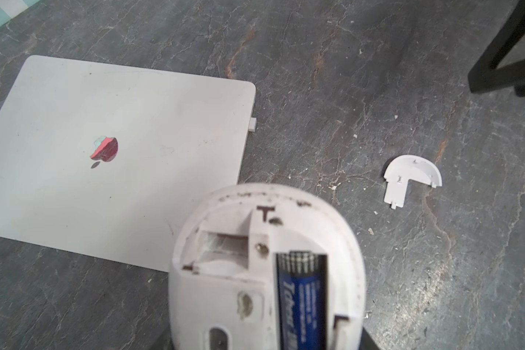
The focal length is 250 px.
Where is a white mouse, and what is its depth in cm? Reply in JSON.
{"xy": [230, 287], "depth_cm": 6.9}
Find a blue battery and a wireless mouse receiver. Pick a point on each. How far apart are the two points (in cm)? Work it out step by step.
Blue battery: pixel (302, 317), depth ≈ 6.9 cm
Wireless mouse receiver: pixel (252, 124), depth ≈ 27.9 cm
Offset across the image ≈ 10.9 cm
Depth offset = 27.9 − 6.9 = 21.0 cm
Straight-line distance = √(offset across the image² + depth offset²) = √(10.9² + 21.0²) = 23.7 cm
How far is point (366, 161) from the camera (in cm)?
26.6
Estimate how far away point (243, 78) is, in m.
0.31
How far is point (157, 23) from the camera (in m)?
0.34
